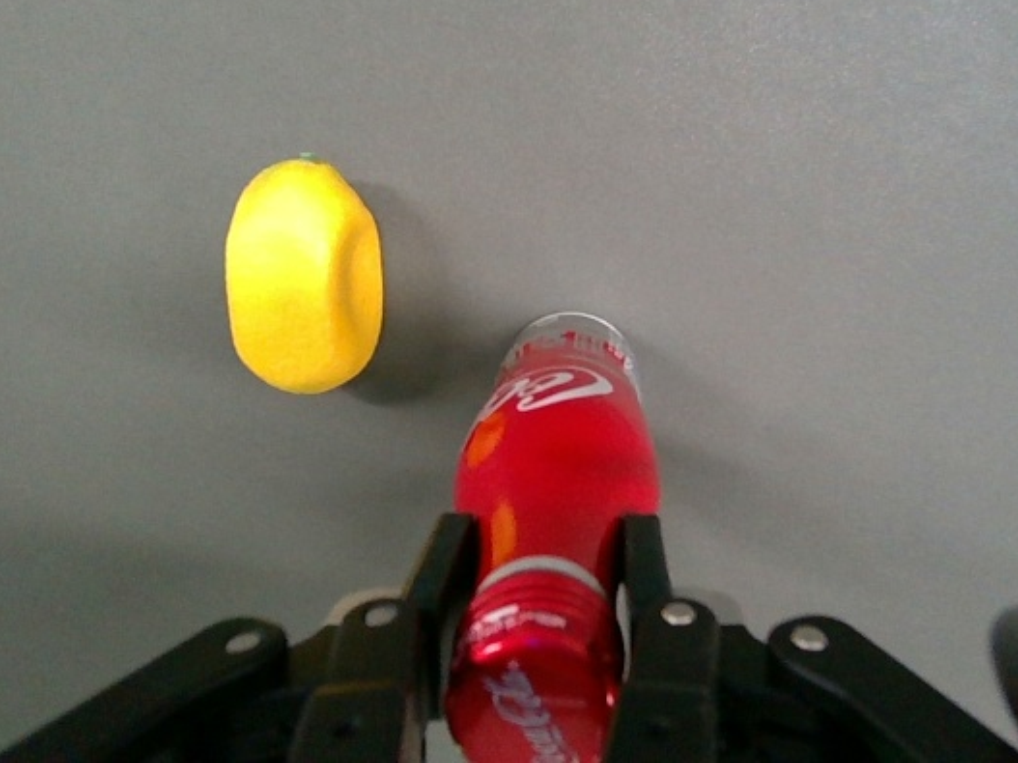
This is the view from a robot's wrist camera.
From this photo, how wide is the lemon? 0.049 m
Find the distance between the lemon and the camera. 0.221 m
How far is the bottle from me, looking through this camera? 0.146 m
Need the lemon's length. 0.075 m
